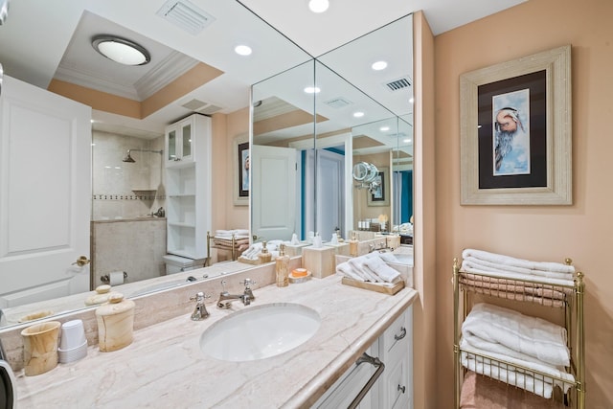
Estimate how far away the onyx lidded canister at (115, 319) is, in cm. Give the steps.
Edge pixels: (115, 293), (115, 351)
Real size ~ 18.6 cm
Size in pixels = 351 - 293 = 58 px
Focal length ~ 250 px
Distance from the camera = focal length * real size / size in pixels = 250 * 18.6 / 58 = 80.2 cm
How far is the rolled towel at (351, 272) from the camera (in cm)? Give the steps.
Edge pixels: (342, 262), (362, 281)
Real size ~ 16.2 cm
Size in pixels = sqrt((362 - 342)**2 + (281 - 262)**2) = 28 px
Distance from the camera = focal length * real size / size in pixels = 250 * 16.2 / 28 = 144.6 cm
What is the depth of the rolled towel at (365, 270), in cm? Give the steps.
Edge pixels: (347, 262), (377, 262)
Real size ~ 17.0 cm
Size in pixels = 377 - 347 = 30 px
Distance from the camera = focal length * real size / size in pixels = 250 * 17.0 / 30 = 141.7 cm
